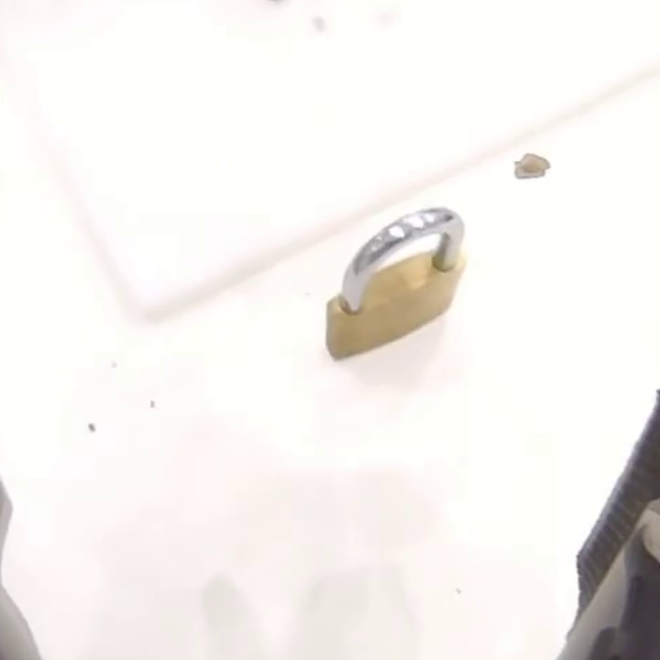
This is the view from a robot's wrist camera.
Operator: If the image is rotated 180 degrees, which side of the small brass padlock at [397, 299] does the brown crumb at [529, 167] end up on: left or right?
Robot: left
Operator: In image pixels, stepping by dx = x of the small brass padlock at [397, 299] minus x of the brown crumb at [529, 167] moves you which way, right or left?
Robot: left
